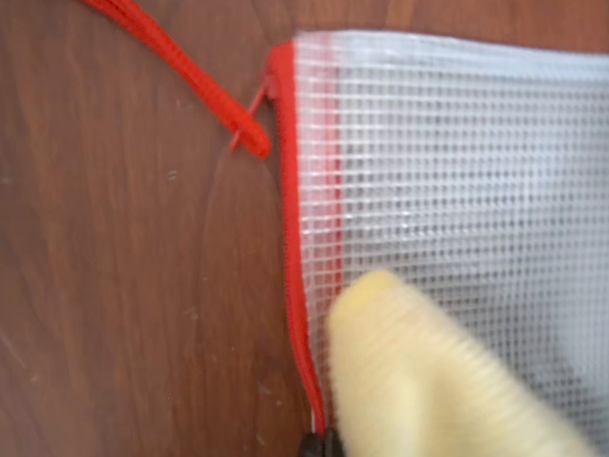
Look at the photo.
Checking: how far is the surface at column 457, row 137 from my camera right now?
9.3 centimeters
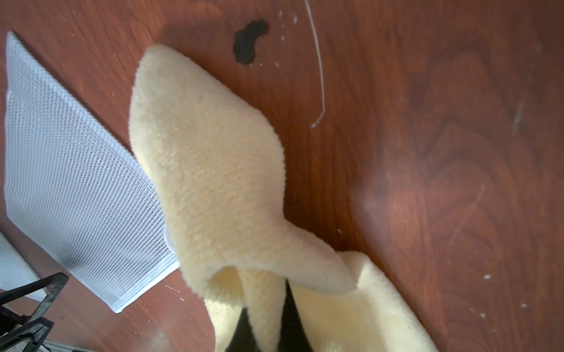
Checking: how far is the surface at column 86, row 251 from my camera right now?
21.4 centimeters
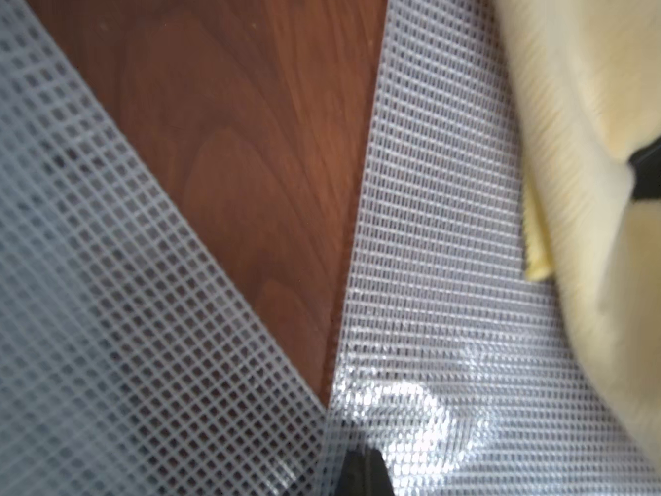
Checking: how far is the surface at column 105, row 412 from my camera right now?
8.3 centimeters
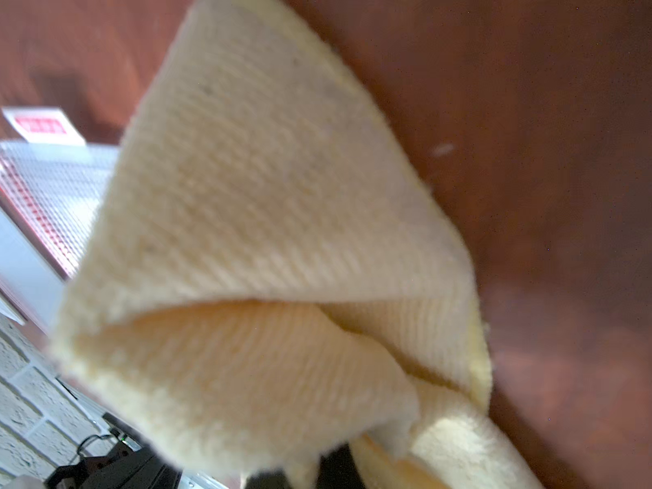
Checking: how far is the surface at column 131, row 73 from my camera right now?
7.8 centimeters
